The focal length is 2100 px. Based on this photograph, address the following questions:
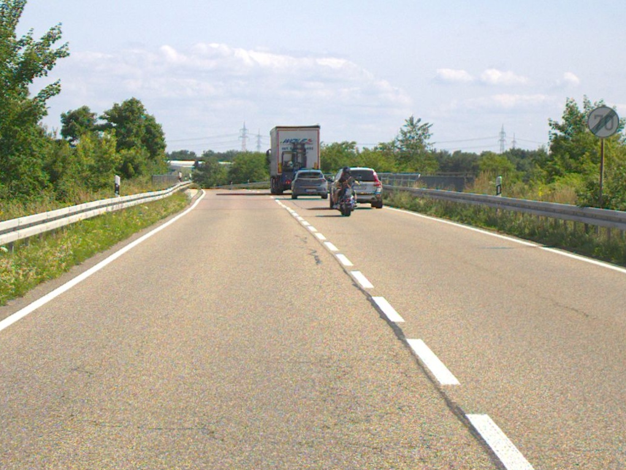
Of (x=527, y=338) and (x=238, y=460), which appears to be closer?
(x=238, y=460)

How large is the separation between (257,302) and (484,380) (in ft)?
27.7

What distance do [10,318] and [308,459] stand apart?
34.6ft

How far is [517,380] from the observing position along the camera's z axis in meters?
15.3

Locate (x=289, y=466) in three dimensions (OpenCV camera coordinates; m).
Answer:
(-0.12, 1.16, 10.69)

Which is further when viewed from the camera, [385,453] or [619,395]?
[619,395]

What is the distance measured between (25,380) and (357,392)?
2404 mm

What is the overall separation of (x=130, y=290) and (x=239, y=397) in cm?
1196

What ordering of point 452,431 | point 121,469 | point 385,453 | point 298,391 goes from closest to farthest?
point 121,469 < point 385,453 < point 452,431 < point 298,391

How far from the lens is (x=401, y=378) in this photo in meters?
15.3

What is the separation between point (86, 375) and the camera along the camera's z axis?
50.3 ft

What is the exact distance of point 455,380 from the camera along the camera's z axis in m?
15.2

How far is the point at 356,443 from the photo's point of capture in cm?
1162

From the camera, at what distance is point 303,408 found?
13395 millimetres

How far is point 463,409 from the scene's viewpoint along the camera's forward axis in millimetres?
13423

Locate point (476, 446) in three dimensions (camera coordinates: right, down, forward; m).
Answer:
(0.90, 1.16, 11.65)

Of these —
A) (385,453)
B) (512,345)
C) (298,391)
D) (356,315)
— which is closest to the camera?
(385,453)

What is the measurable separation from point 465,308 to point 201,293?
391 centimetres

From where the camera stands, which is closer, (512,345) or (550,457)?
(550,457)

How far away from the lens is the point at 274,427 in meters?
12.4

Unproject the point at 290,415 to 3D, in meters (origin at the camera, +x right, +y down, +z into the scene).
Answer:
(-0.14, 1.10, 12.94)

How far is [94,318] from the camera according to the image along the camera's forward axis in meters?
20.9

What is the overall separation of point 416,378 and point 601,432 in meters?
3.20
